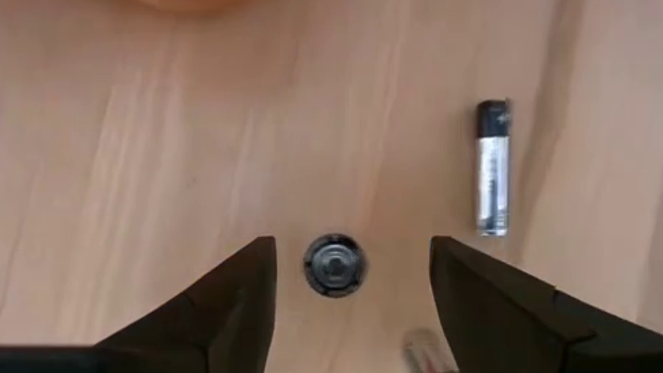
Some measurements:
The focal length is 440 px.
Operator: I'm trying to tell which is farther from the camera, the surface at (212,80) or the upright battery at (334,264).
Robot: The surface at (212,80).
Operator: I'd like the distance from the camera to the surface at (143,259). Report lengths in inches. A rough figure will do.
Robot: 6 in.
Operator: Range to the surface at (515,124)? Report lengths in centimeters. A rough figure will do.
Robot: 15 cm.
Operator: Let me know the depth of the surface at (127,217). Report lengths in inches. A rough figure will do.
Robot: 6 in.
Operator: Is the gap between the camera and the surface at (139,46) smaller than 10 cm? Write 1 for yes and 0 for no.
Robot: 0
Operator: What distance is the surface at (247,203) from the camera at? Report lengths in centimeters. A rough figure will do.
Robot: 14 cm.
